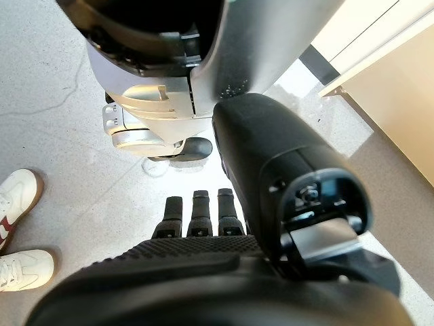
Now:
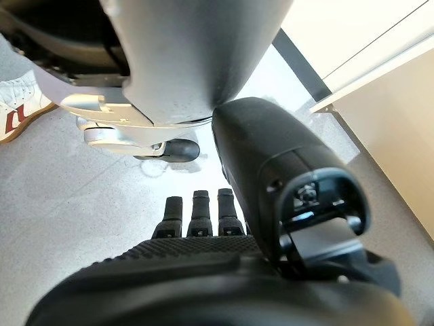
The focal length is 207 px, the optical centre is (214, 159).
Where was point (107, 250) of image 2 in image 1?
hidden
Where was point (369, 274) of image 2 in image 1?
on the gripper
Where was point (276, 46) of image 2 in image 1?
hidden
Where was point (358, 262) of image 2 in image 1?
on the gripper
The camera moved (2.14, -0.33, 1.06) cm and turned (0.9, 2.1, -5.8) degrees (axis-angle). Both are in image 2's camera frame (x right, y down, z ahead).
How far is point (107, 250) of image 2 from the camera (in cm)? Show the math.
Match in image 1: hidden, so can't triangulate
Estimated depth ≈ 69.3 cm
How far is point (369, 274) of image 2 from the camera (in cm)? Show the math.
Match in image 1: it moves with the camera, so can't triangulate
Estimated depth ≈ 4.9 cm
